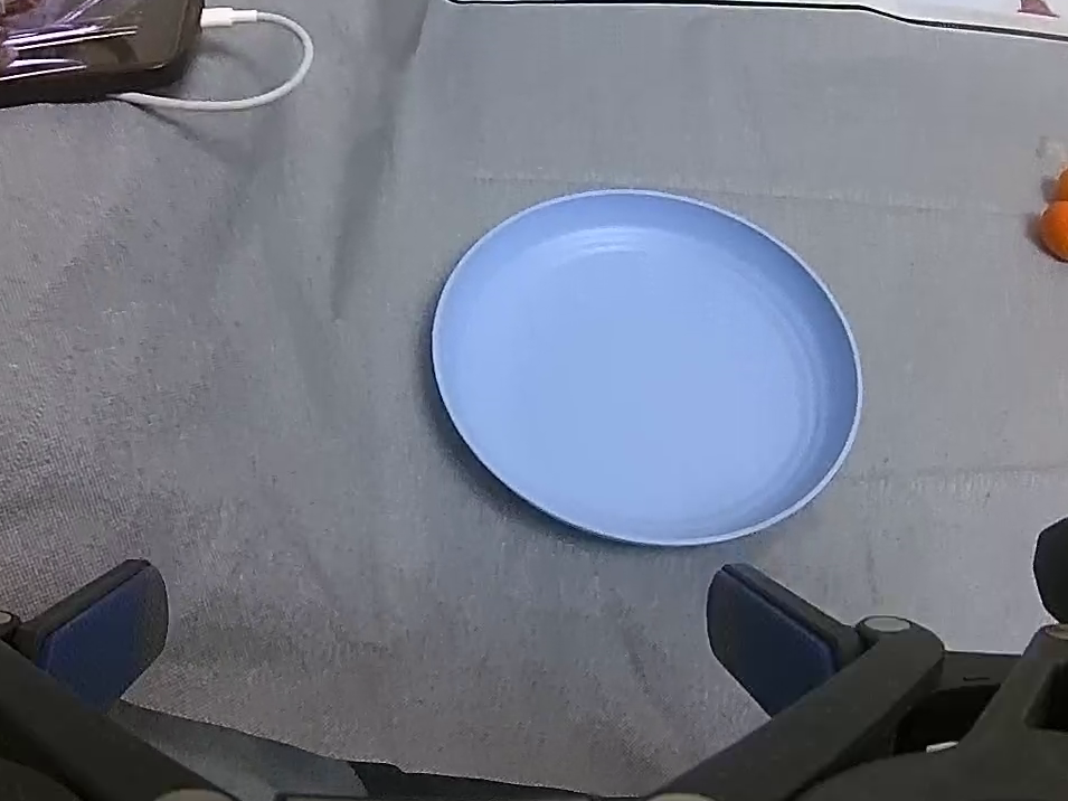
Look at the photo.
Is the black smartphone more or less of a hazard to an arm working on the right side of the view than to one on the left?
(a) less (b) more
a
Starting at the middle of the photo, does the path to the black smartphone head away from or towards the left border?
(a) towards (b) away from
a
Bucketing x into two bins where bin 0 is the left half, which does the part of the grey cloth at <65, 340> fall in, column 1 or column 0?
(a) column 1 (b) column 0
b
